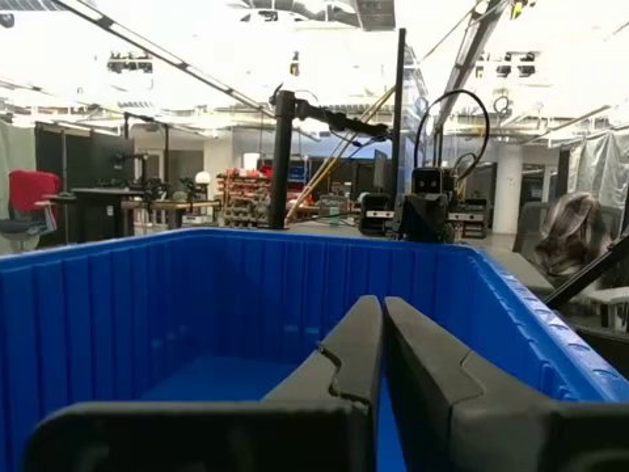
(1) Depth of the spot at pixel (97, 161) from the viewer in metres?
Solution: That's 4.46 m.
(2) Estimate the real-world distance between the spot at pixel (9, 449) and the spot at pixel (222, 67). Use metres.
Solution: They're about 5.03 m apart.
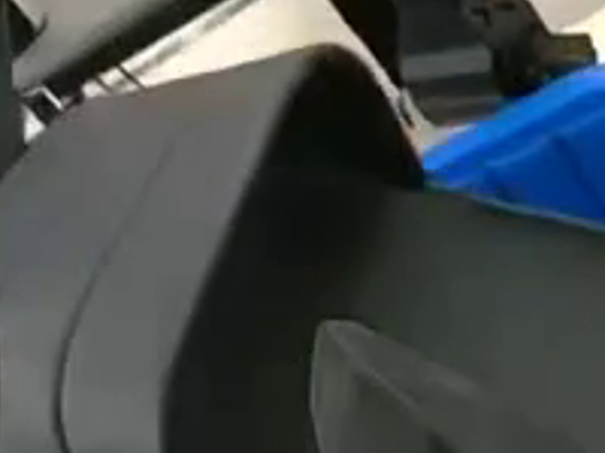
(3) Depth of the spot at pixel (373, 1) from the viewer in metres?
Solution: That's 0.92 m.
(4) Estimate the real-world distance between the spot at pixel (452, 391) and the spot at pixel (373, 1). Use metres.
Solution: They're about 0.86 m apart.
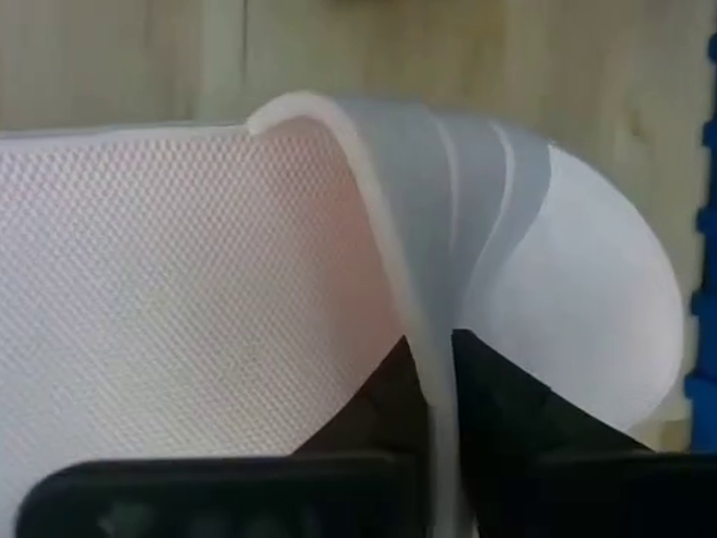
(5) Depth of the spot at pixel (623, 111) from the viewer in metres?
Solution: That's 0.16 m.
(6) Estimate the real-world distance between the spot at pixel (483, 226) and the spot at pixel (182, 319). Use metres.
Solution: They're about 0.08 m apart.
